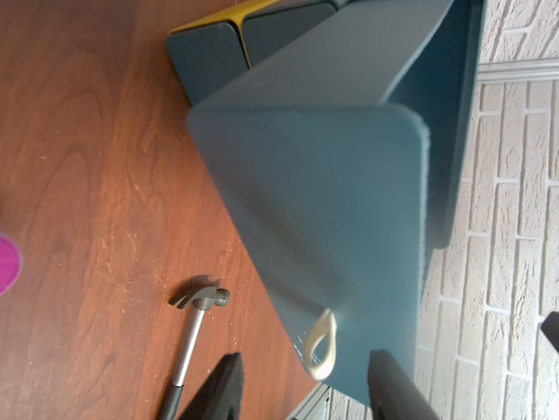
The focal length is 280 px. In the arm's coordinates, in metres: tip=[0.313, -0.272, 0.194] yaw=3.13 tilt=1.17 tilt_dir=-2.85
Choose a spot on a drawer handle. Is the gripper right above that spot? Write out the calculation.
Drawer handle: at (324, 328)
Spot straight below the gripper: (33, 267)
Gap right in the picture ≈ 0.019 m
Gap up in the picture ≈ -0.002 m
Picture right, in the arm's axes = (cos(yaw), sin(yaw)) = (cos(3.13), sin(3.13)) = (-1.000, 0.012)
Picture up, in the arm's axes = (-sin(yaw), cos(yaw)) = (-0.012, -1.000)
Move = gap right * picture right + gap up * picture up = 0.019 * (-1.000, 0.012) + (-0.002) * (-0.012, -1.000) = (-0.019, 0.002) m
Target = tip + move = (0.313, -0.272) + (-0.019, 0.002) = (0.294, -0.270) m
Length of the move = sqrt((-0.019)^2 + 0.002^2) = 0.019 m
Lined up (within 0.02 m)? 0.019 < 0.02, so yes
